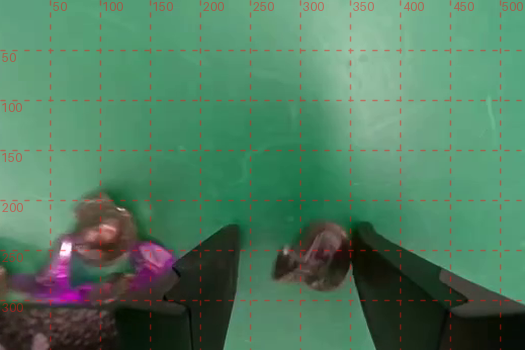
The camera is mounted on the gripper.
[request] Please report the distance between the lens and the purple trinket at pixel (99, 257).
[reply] 10.8 cm
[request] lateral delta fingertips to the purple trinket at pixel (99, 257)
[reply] left 6.5 cm
